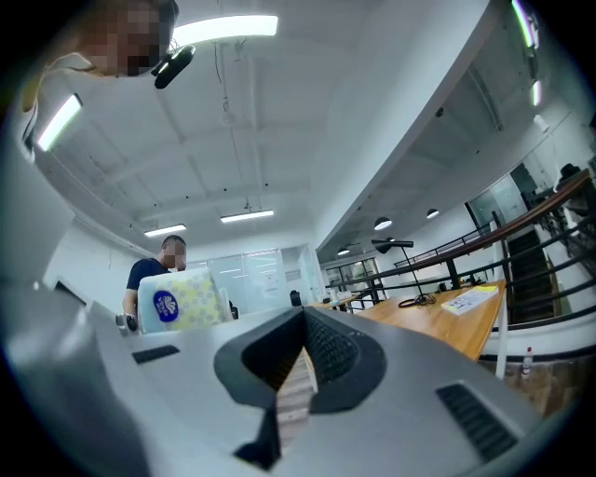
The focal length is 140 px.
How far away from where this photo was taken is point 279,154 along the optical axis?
8.852 feet

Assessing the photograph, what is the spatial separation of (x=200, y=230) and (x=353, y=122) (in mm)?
4678

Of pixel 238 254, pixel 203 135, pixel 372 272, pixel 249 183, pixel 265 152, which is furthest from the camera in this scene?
pixel 372 272

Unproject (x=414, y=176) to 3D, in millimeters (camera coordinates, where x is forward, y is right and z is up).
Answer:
(3727, 3698, 2019)

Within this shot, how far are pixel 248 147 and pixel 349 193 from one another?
83.65 inches

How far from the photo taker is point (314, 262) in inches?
160.00

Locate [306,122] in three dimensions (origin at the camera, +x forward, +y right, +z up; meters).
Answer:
(2.192, 0.065, 2.142)

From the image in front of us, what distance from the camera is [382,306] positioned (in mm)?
1009

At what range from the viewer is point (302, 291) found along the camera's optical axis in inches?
196.88

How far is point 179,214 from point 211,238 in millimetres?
1191

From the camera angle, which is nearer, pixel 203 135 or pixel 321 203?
pixel 203 135

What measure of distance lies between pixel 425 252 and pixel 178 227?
8196mm

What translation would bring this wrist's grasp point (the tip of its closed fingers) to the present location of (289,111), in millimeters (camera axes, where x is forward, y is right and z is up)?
(1833, -238, 2229)

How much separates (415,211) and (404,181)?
2.002 metres

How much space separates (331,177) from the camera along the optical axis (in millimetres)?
2600

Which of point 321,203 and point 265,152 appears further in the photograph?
point 321,203

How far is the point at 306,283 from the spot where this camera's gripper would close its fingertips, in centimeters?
494.2

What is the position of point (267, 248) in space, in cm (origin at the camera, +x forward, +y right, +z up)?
(395.6, -102.3, -31.5)

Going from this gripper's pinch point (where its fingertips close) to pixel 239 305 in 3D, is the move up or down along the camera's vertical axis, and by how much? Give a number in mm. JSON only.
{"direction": "down", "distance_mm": 1721}

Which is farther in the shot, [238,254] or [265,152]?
[238,254]

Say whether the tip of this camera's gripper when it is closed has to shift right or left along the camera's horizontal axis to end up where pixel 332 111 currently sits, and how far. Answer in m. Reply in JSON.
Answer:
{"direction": "right", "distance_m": 0.530}

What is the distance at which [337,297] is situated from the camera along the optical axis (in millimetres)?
2059

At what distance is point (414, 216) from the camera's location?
16.745 ft

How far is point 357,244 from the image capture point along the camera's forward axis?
5.761 meters

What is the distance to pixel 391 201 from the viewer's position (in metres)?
4.743

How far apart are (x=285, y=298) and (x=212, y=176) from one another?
349.6 cm

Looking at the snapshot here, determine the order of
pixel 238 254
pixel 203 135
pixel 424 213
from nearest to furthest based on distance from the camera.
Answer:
1. pixel 203 135
2. pixel 238 254
3. pixel 424 213
